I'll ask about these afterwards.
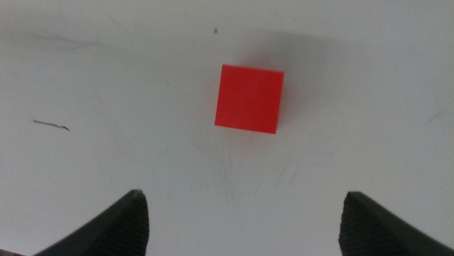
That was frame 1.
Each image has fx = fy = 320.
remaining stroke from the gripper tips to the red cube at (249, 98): 0.14 m
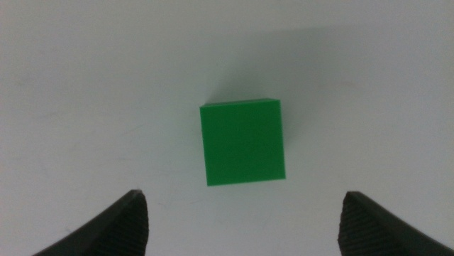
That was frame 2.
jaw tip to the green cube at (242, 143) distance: 0.08 m
